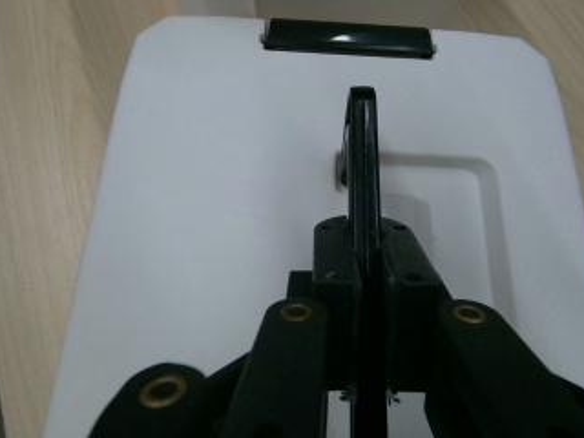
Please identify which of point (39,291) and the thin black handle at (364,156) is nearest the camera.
the thin black handle at (364,156)
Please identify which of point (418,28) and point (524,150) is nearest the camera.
point (524,150)
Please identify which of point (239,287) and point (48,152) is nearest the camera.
point (239,287)
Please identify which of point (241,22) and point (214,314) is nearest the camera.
point (214,314)
